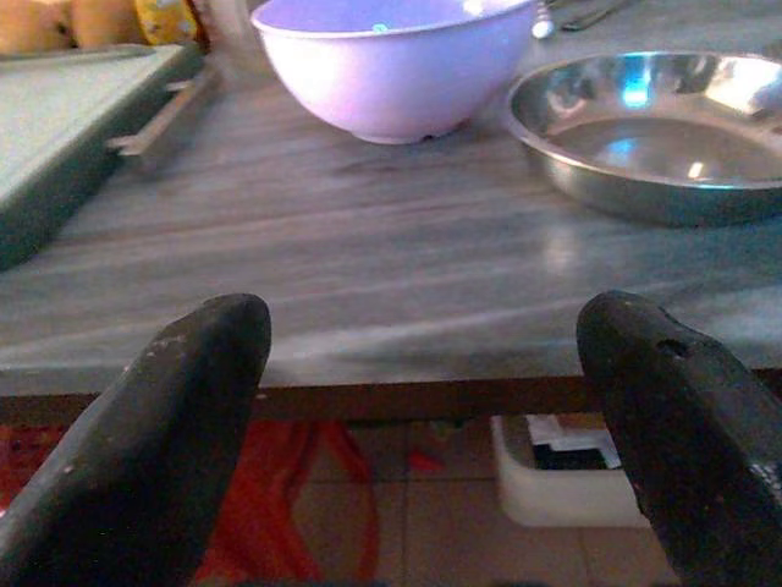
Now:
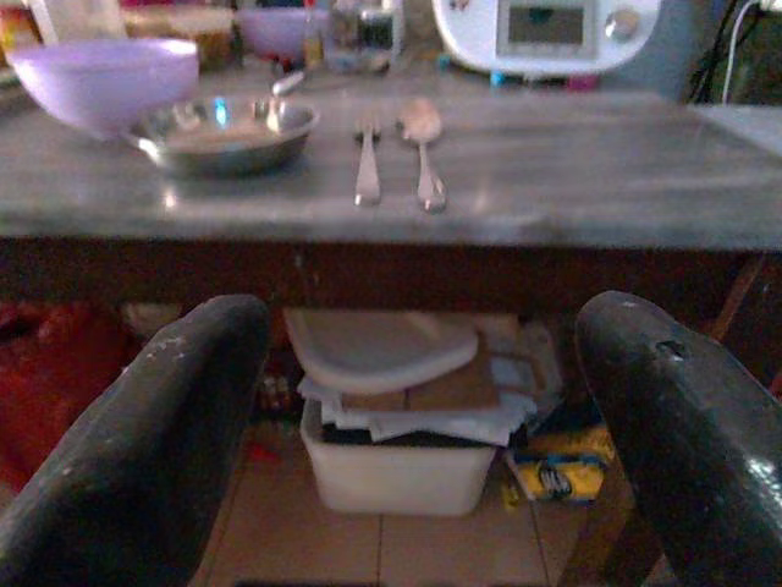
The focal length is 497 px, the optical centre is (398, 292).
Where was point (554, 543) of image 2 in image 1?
out of view
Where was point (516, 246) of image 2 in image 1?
out of view
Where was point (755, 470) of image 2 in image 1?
on the gripper
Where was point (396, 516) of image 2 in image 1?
[592, 529]
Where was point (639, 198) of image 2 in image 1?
out of view
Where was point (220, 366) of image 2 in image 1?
on the gripper
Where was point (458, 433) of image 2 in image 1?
hidden
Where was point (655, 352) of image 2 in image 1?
on the gripper
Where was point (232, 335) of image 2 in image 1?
on the gripper
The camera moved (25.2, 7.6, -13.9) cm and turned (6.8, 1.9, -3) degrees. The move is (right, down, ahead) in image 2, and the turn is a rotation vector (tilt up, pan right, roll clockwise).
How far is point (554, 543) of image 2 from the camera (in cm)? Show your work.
Same point in image 1: out of view, so can't triangulate
Depth ≈ 81.2 cm
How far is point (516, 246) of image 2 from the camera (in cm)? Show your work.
Same point in image 1: out of view, so can't triangulate
Depth ≈ 30.5 cm
